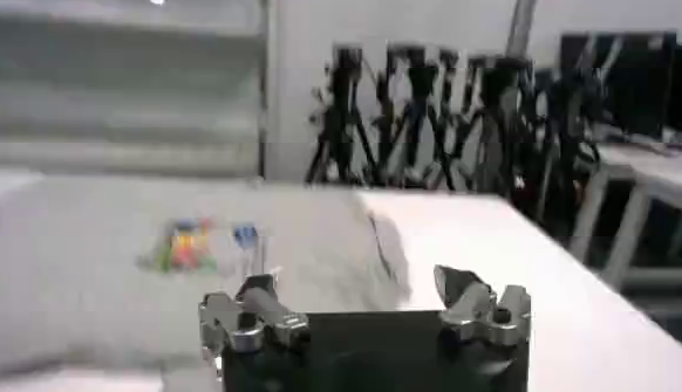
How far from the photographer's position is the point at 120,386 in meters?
0.26

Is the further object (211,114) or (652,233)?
(652,233)

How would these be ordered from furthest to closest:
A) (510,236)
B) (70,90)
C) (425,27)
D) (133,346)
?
(425,27), (70,90), (510,236), (133,346)

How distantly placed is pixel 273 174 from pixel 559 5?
4.895 feet

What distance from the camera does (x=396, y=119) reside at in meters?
1.32

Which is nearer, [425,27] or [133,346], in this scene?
[133,346]

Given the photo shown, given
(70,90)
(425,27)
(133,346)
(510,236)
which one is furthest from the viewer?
(425,27)

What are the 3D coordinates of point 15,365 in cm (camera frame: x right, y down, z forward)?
(-22.0, 11.5, 26.6)

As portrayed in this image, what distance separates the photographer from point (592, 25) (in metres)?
1.75

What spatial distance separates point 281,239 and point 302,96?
48.70 inches

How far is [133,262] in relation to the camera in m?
0.39

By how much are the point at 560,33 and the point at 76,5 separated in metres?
1.93

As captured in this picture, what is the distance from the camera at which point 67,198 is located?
0.49 m

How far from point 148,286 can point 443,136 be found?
4.044 ft

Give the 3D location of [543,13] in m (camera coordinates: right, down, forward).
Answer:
(0.914, -0.825, 1.714)

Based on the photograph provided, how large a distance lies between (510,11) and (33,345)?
195.9cm

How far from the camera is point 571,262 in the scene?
474mm

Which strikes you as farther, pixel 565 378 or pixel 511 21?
pixel 511 21

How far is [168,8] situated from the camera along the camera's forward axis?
1286mm

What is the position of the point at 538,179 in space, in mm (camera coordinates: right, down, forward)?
(709, -59, 1367)

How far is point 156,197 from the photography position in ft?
1.72

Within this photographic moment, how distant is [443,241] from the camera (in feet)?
1.62

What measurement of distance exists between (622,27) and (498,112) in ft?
3.36
